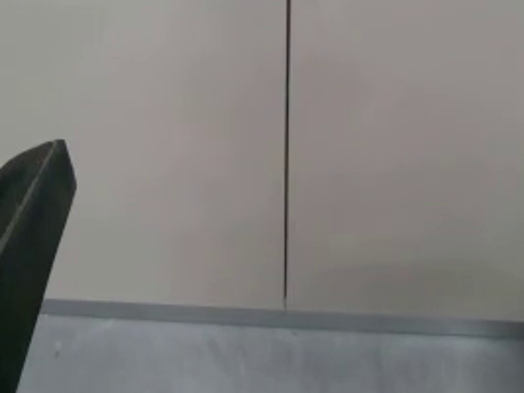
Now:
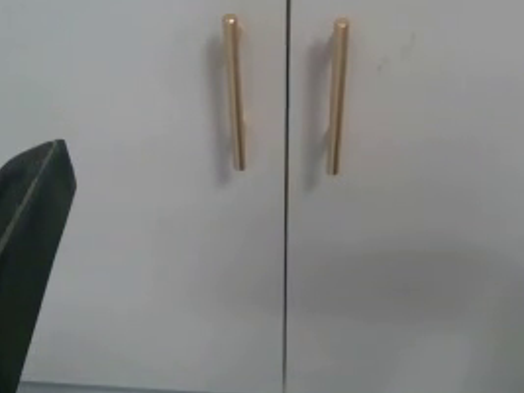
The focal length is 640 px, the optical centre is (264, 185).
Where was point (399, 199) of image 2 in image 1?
[433, 1]
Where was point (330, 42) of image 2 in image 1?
out of view
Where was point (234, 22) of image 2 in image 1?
out of view
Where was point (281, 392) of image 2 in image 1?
[282, 306]
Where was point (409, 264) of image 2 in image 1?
[442, 107]
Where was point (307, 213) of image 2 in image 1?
[315, 26]
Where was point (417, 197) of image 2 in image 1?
out of view
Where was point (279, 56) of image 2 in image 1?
out of view
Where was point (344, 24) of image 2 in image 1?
out of view
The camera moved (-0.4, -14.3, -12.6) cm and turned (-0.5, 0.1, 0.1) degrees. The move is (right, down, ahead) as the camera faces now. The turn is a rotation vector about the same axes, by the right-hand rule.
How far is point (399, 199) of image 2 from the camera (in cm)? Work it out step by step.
In image 1: (433, 1)
Lens distortion: small
Without the rotation = (433, 1) rotated by (0.5, -0.1, -0.1) degrees = (432, -5)
Parallax in y = -5 − 199 = -204 px
Pixels from centre = -5 − 185 = -190 px
Depth = (focal length × move down − pixels from centre × move ahead) / parallax = (640 × (-14.3) − (-190) × (-12.6)) / (-204) = (-9152 − 2394) / (-204) = -11546 / (-204) = 56.6 cm
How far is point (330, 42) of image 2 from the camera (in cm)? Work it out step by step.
In image 1: out of view, so can't triangulate
Depth by eye ≈ 45.6 cm
